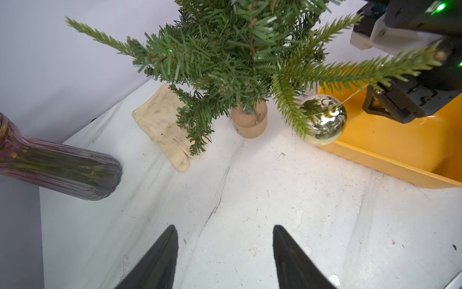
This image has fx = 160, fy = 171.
fingertip-to-yellow tray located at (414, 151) distance	15 inches
estimated depth of the cream fabric glove	18 inches
required lateral move for the cream fabric glove	left
